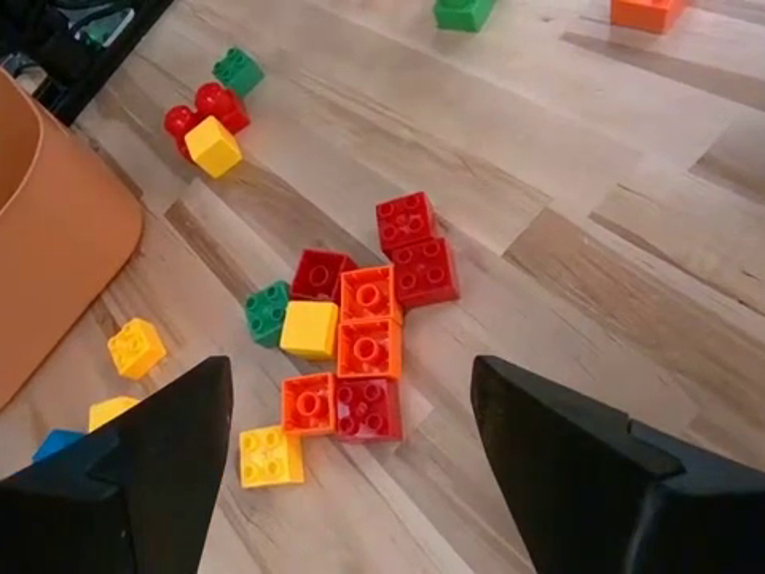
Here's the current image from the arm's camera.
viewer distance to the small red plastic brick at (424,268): 0.29 metres
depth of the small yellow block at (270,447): 0.30 metres
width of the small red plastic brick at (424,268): 0.03 metres
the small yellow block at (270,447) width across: 0.04 metres
